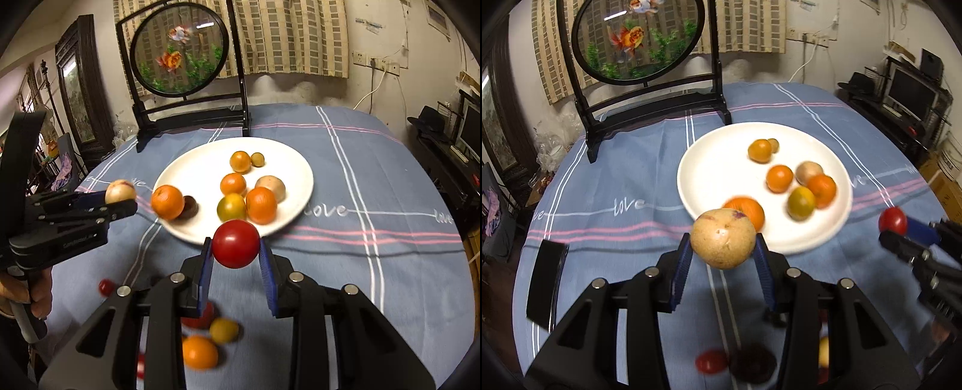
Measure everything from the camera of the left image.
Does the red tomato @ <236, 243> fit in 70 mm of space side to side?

Yep.

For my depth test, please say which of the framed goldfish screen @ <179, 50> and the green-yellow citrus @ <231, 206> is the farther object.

The framed goldfish screen is farther.

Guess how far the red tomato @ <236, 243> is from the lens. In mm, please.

About 106 mm.

